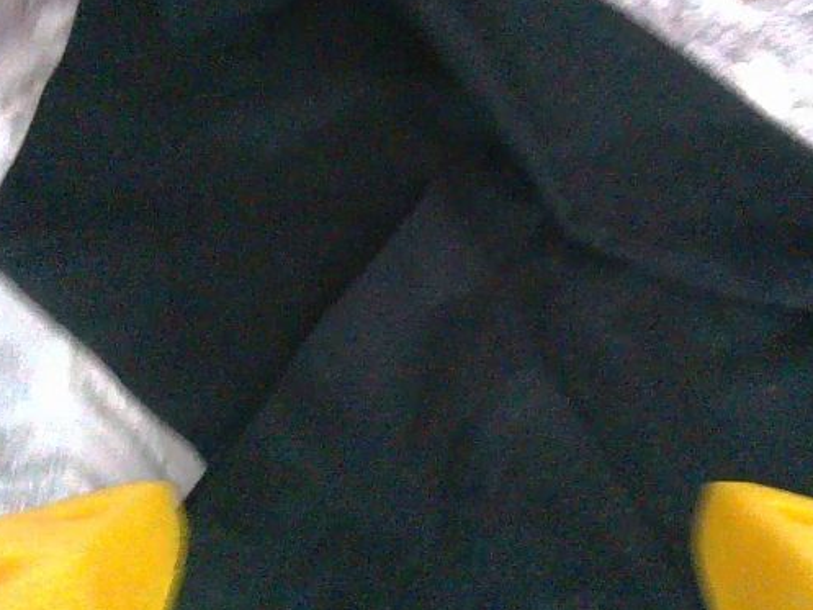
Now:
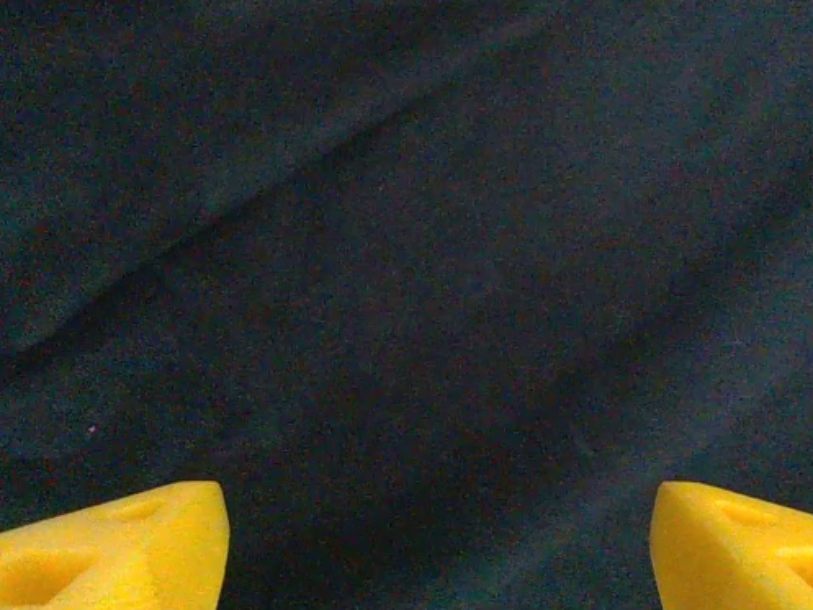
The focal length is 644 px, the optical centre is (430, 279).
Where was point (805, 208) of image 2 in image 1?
hidden
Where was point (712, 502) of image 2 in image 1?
on the gripper
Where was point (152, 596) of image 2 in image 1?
on the gripper
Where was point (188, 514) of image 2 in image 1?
on the gripper
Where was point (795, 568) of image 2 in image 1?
on the gripper
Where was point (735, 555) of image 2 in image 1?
on the gripper
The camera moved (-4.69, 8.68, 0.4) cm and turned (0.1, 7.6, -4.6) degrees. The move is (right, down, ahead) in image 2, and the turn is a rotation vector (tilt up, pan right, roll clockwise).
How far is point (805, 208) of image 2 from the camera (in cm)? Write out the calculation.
In image 1: hidden, so can't triangulate
Depth ~ 18.2 cm
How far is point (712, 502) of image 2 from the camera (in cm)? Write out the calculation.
In image 1: it moves with the camera, so can't triangulate
Depth ~ 8.1 cm
